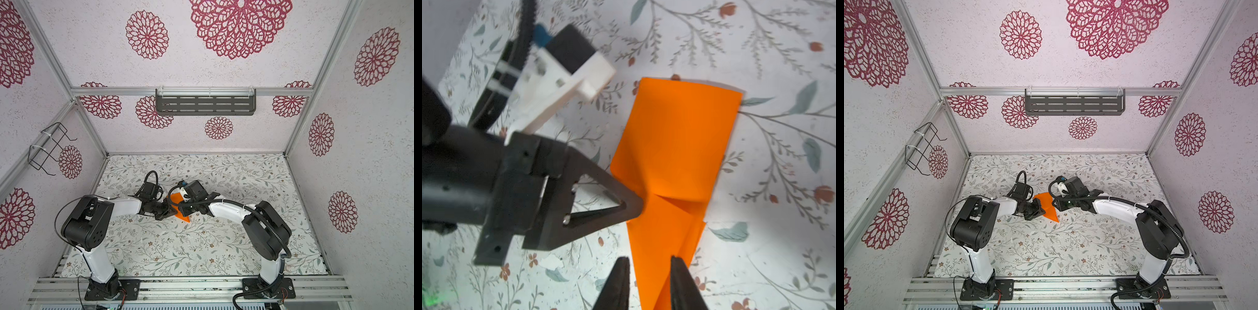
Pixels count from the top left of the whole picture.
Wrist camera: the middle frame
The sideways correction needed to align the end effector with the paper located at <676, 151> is 0.025 metres to the right.
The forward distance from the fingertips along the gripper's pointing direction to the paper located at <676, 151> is 0.103 metres.
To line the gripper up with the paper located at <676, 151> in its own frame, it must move 0.005 metres up.
